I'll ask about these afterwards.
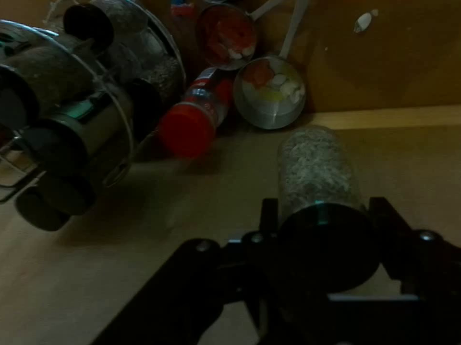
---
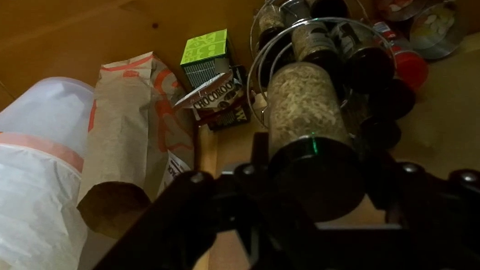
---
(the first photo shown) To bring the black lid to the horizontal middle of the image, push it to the right.
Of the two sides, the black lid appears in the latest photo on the right.
